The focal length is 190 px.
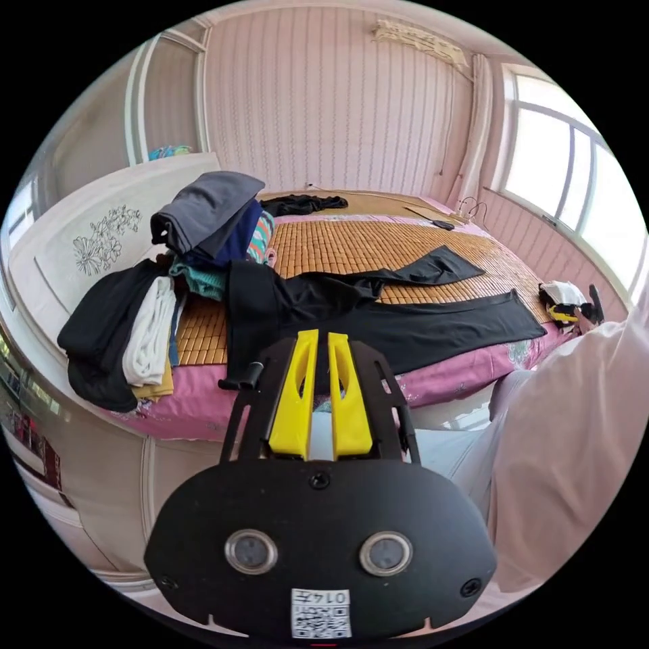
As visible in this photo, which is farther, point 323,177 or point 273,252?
point 323,177

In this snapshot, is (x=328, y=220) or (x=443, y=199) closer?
(x=328, y=220)

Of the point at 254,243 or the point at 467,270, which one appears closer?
the point at 254,243

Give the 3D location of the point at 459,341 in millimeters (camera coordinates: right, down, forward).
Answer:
(372, 32, 463)

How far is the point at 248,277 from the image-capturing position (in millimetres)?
462

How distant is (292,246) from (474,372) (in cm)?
85.4

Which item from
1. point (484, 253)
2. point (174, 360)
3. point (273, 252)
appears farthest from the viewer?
point (484, 253)

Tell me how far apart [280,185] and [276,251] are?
161.6cm

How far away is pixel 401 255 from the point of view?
784 mm

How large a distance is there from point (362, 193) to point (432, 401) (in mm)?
2150

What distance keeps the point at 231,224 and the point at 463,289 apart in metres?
0.835

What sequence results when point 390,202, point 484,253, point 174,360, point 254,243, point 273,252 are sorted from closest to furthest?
point 174,360 < point 254,243 < point 273,252 < point 484,253 < point 390,202

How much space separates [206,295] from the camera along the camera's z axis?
1.475 feet

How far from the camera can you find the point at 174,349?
1.336ft

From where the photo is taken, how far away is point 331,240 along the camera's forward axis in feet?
2.797

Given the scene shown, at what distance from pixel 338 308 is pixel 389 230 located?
75.8cm

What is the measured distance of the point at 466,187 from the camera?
1513 millimetres

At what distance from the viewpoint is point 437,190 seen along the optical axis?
1886mm

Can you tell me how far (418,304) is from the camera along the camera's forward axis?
554mm

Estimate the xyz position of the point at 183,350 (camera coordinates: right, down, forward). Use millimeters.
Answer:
(-404, 56, 440)

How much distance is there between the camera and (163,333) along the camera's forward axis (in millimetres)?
362

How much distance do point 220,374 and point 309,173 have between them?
7.354 feet

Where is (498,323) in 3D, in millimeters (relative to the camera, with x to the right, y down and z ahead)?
(607, -25, 512)
